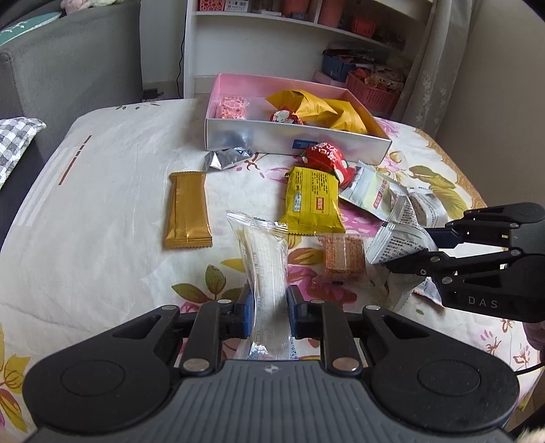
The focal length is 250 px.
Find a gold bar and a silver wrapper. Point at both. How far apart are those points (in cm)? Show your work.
Gold bar: at (187, 211), depth ≈ 22.9 cm
Silver wrapper: at (227, 158), depth ≈ 27.6 cm
Gap across the image ≈ 7.0 cm
Depth gap = 27.6 - 22.9 = 4.7 cm
Total distance = √(gap across the image² + depth gap²) = √(7.0² + 4.7²) = 8.4 cm
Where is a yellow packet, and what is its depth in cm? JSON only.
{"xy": [312, 199], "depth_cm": 24.5}
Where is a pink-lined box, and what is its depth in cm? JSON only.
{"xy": [296, 138], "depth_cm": 29.9}
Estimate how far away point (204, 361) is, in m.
0.060
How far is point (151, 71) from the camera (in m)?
0.910
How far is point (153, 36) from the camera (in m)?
0.770
